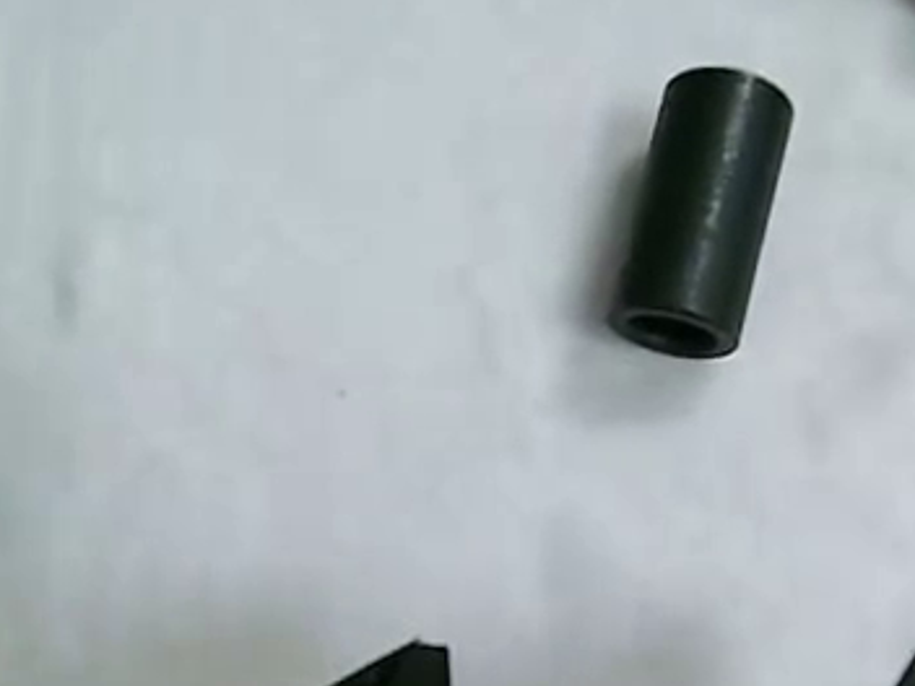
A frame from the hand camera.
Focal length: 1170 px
In real life, the black sleeve is about 3.9cm long.
The black sleeve has a width of 1.8cm.
